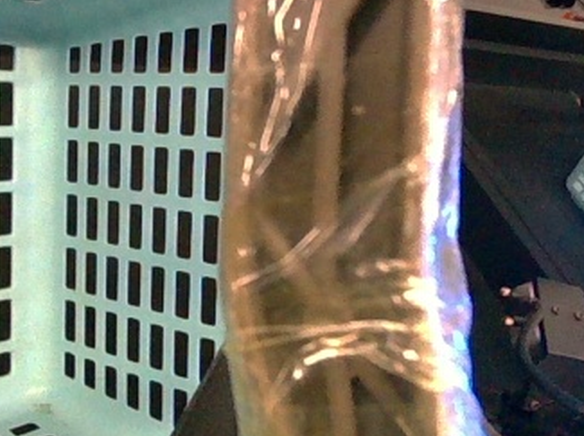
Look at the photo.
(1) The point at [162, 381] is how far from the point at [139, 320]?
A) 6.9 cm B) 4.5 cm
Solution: A
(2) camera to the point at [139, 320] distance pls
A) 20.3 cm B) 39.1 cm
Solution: B
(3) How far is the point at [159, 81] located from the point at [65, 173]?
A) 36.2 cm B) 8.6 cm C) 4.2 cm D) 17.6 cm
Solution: B
